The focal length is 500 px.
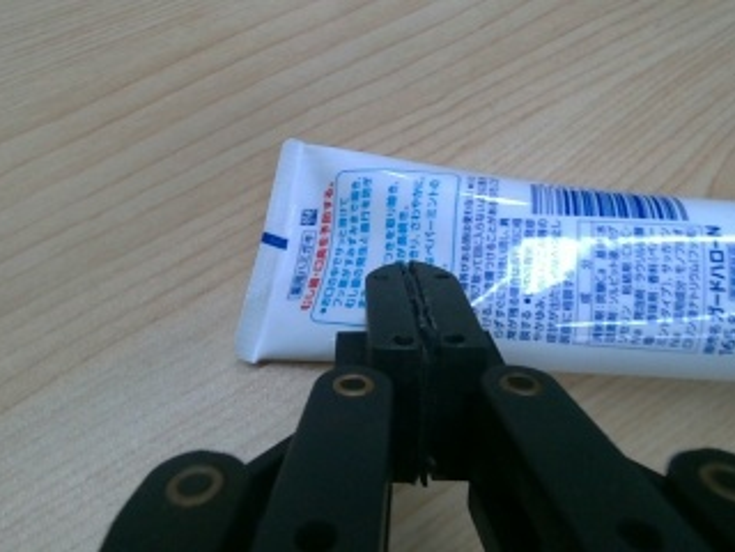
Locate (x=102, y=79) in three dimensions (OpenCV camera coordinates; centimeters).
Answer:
(-8.3, -6.2, 15.3)

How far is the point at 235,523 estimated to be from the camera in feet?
0.171

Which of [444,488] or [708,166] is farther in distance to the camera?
[708,166]

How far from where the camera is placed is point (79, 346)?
123mm

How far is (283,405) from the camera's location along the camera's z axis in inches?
4.75

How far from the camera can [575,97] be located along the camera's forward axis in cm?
15.9

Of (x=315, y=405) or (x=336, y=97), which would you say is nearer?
(x=315, y=405)

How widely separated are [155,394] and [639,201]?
12.7cm

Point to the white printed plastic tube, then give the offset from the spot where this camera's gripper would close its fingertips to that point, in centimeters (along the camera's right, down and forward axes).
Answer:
(559, 277), offset (3.7, -0.2, 0.5)

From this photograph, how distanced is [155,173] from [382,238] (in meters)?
0.071

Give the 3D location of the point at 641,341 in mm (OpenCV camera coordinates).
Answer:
(62, 15, 113)

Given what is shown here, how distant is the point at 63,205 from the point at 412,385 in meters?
0.116

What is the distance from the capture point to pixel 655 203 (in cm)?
12.0

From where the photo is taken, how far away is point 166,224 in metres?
0.136

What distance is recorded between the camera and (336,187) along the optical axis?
13.3 centimetres

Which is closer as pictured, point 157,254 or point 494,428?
point 494,428

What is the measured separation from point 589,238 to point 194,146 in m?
0.111

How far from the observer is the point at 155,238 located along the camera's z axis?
0.135 metres
